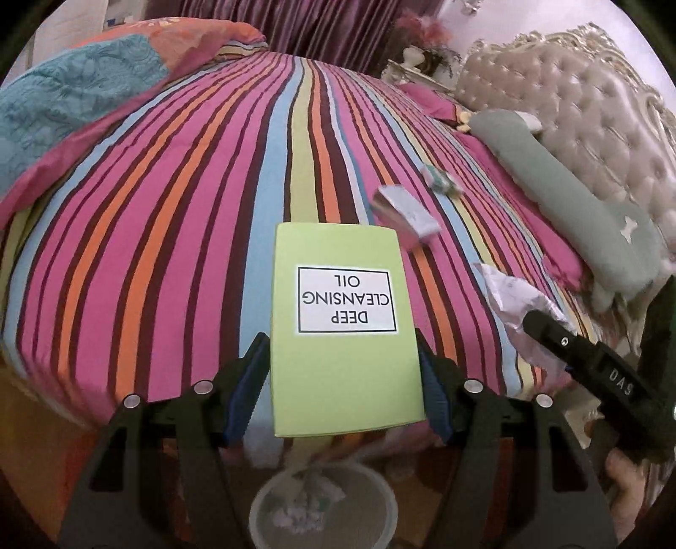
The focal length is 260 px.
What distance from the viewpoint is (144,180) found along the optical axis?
0.222 m

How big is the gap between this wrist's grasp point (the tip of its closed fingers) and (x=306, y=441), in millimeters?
102

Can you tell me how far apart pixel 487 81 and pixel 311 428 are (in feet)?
5.671

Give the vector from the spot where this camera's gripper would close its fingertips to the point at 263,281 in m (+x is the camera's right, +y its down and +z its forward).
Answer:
(-0.060, -0.029, 0.076)

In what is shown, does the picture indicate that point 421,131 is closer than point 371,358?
No

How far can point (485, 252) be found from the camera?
1.189ft

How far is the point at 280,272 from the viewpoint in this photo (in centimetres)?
9.9

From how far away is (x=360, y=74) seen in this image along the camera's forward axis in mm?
1158

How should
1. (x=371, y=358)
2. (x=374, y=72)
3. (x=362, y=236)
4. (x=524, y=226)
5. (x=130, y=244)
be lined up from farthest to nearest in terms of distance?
(x=374, y=72) > (x=524, y=226) > (x=130, y=244) > (x=362, y=236) > (x=371, y=358)

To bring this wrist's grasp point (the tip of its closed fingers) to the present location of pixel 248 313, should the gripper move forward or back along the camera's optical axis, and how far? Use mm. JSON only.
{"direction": "forward", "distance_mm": 58}

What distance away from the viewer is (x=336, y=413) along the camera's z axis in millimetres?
80

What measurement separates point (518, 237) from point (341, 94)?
62.0 cm

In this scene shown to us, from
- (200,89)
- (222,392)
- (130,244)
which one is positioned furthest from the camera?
(200,89)

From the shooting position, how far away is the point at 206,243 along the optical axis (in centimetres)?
20.8

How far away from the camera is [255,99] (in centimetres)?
43.0

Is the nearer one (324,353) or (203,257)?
(324,353)

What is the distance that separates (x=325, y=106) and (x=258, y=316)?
53.5 centimetres

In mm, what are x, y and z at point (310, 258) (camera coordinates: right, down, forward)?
(-11, -7, 104)

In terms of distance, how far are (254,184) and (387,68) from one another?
2.172 metres

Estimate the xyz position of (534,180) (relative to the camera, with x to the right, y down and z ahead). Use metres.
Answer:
(0.534, -0.255, 0.522)

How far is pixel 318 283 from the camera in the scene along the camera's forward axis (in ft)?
0.328

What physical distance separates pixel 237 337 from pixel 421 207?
0.250 meters

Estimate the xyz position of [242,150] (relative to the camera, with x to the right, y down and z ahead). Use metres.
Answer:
(-0.129, -0.168, 0.306)

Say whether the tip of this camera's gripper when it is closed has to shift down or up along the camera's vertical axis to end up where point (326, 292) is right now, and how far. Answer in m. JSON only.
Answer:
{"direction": "up", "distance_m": 0.028}

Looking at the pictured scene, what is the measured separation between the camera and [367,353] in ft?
0.305

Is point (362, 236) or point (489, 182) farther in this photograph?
point (489, 182)

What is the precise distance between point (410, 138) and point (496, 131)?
1.430 ft
